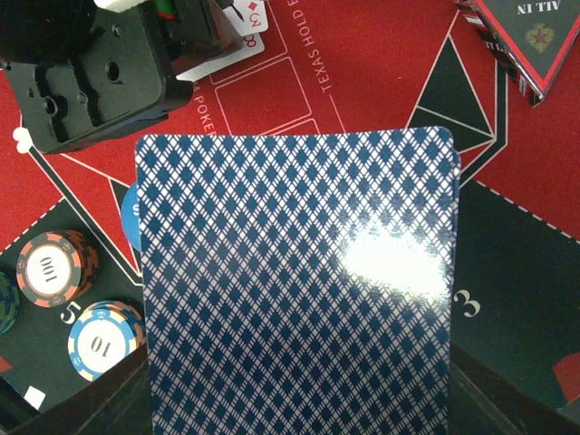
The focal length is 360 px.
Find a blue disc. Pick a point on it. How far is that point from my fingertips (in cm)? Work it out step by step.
Where the fingertips would meet: at (296, 342), depth ≈ 9.6 cm
Blue disc: at (130, 207), depth ≈ 19.9 cm
Ahead = object depth − fingertip depth = 19.9 − 9.6 = 10.3 cm
Right of the fingertips ≈ -9.1 cm
Down from the fingertips ≈ -3.9 cm
Distance = √(ahead² + right² + down²) = √(10.3² + (-9.1)² + (-3.9)²) = 14.3 cm
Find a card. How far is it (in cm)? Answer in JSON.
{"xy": [255, 47], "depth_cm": 19.5}
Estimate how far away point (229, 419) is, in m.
0.07
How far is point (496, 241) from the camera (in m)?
0.17
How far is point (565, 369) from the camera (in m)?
0.17
